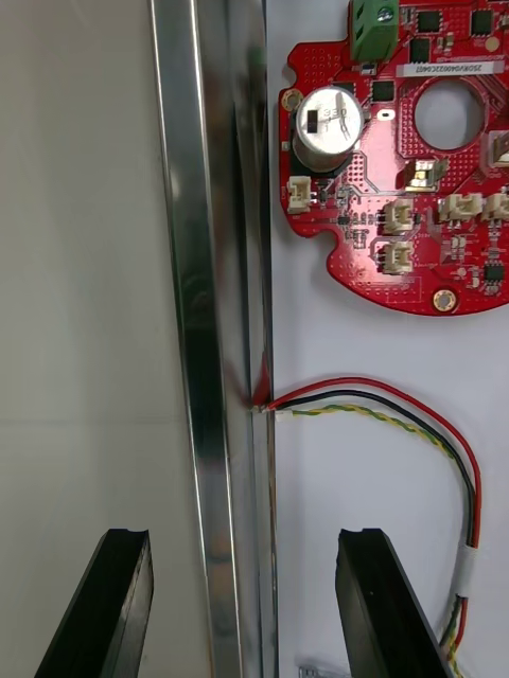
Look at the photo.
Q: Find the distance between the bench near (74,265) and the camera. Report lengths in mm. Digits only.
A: 137
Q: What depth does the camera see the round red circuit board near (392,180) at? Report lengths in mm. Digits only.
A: 113
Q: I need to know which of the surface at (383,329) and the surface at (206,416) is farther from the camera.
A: surface at (383,329)
